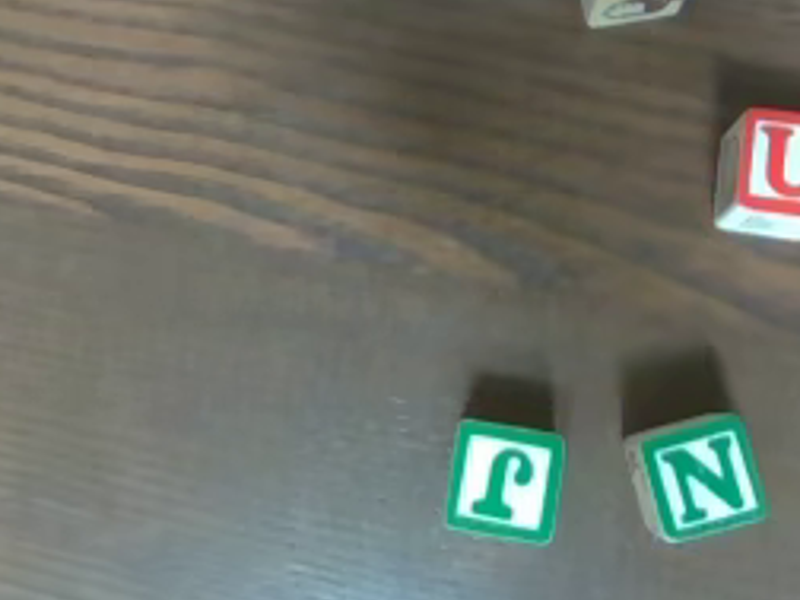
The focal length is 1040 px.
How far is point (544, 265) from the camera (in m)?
0.327
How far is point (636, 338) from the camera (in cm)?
32.1
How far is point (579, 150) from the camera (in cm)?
33.2
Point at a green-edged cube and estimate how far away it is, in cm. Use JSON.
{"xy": [506, 458], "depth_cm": 28.7}
